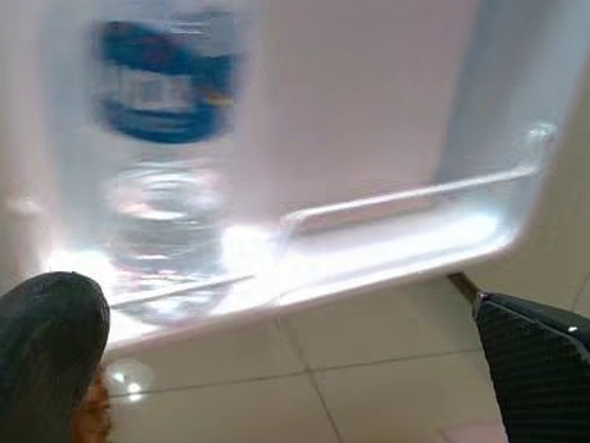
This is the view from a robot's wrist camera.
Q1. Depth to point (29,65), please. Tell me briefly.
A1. It's about 0.218 meters away.

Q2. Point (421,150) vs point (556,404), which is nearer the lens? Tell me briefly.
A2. It looks like point (556,404) is nearer.

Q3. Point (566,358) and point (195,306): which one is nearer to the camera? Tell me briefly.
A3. Point (566,358), it seems.

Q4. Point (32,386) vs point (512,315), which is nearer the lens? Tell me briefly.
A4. Point (32,386), it seems.

